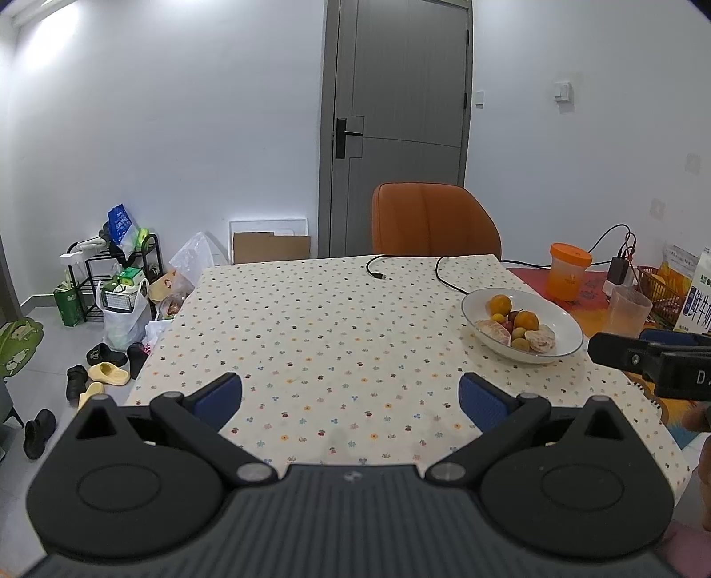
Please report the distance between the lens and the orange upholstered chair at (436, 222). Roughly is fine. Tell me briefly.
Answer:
953mm, roughly.
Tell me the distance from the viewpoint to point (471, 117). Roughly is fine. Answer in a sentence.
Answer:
It's 1690mm away.
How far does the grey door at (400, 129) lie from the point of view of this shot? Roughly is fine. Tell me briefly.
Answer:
Looks like 1719mm.
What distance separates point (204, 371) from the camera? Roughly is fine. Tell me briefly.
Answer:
382mm from the camera.
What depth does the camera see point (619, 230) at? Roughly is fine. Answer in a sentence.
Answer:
The depth is 821mm.
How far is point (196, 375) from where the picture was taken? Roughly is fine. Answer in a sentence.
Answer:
I'd estimate 373mm.
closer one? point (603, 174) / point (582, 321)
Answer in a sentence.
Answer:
The closer one is point (582, 321).
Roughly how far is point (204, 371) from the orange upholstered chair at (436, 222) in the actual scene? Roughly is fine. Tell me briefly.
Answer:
Approximately 786mm.
